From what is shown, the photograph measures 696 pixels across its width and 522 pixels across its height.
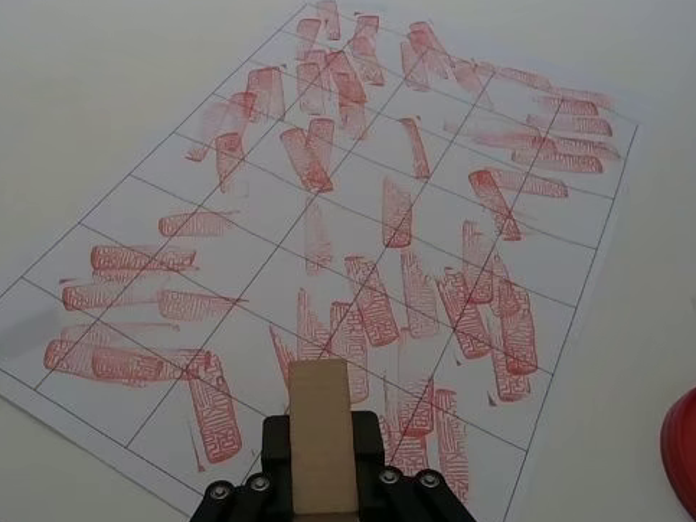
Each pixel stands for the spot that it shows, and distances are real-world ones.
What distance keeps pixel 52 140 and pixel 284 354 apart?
0.159 m

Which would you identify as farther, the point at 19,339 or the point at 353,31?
the point at 353,31

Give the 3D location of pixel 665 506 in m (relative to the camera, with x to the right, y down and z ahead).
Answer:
(0.108, 0.084, 0.196)

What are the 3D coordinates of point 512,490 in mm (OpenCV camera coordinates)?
(56, 79, 194)

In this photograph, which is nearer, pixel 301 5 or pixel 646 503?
pixel 646 503

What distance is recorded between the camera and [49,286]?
0.225 m

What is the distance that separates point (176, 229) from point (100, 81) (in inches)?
4.15

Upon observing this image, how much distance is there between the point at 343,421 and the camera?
0.160 metres

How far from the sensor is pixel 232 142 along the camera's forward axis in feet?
0.890

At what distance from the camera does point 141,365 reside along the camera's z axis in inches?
8.23

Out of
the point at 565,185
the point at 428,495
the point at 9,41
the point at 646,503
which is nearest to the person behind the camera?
the point at 428,495

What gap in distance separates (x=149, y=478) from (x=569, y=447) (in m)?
0.148

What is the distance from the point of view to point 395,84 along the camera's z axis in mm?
296

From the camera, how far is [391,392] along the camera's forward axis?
0.688 feet

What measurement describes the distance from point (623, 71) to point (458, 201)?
0.424ft

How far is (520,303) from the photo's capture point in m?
0.233

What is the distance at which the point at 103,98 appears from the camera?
0.282 meters

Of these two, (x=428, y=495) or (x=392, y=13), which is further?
(x=392, y=13)

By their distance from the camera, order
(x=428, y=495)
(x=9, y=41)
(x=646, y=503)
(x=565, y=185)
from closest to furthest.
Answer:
(x=428, y=495)
(x=646, y=503)
(x=565, y=185)
(x=9, y=41)

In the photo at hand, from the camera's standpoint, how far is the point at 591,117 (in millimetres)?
289

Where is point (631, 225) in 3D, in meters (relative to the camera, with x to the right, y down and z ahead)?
(0.123, -0.015, 0.256)

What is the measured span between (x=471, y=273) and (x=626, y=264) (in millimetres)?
65

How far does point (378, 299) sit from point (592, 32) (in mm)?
208
